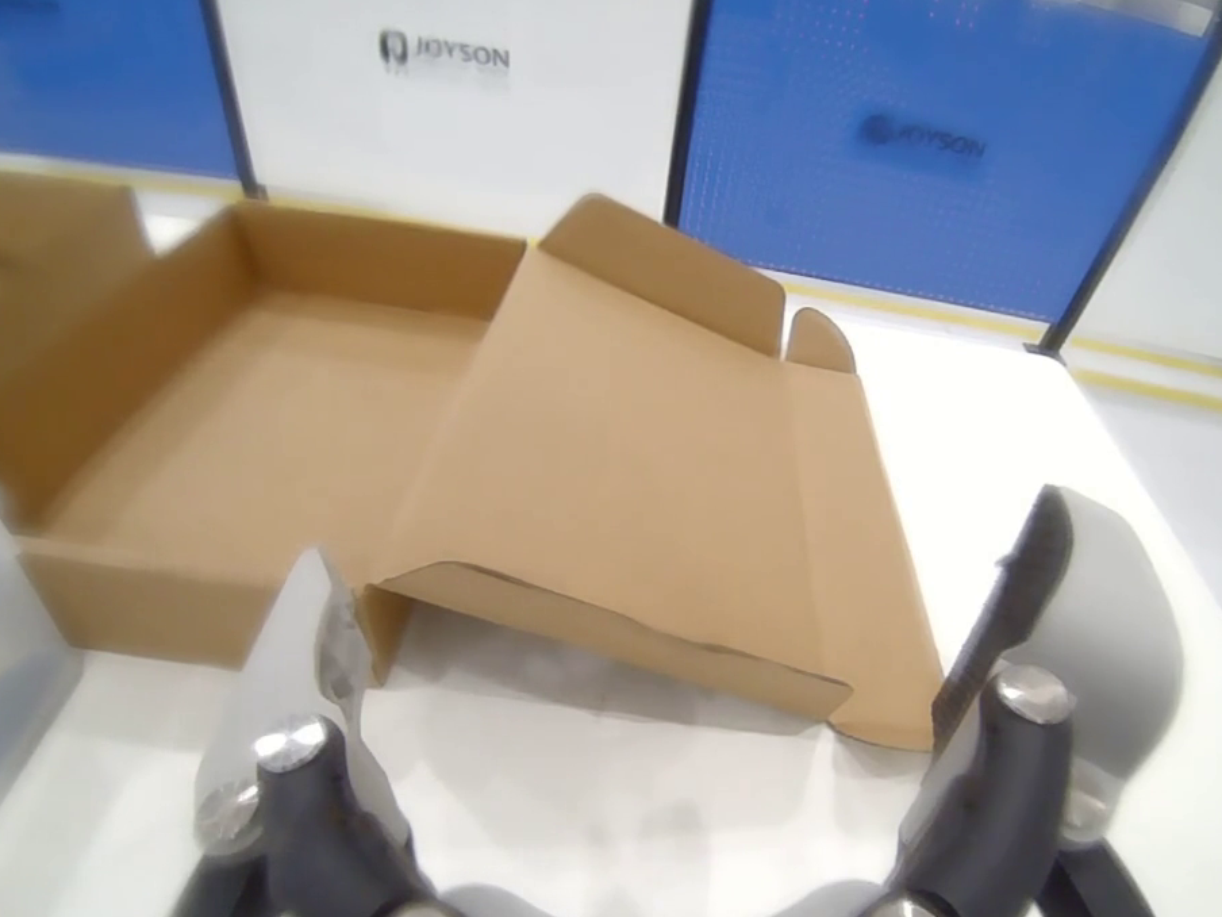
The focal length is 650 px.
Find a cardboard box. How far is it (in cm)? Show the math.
Location: (579, 438)
Edges: (13, 382), (887, 489)
Size in the image = sqrt((887 - 13)^2 + (489 - 382)^2) = 881 px
Real size: about 48.5 cm
Distance from the camera = focal length * real size / size in the image = 650 * 48.5 / 881 = 35.8 cm
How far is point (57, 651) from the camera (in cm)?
26.6
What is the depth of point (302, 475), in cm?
36.4
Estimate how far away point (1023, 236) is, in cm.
221.9
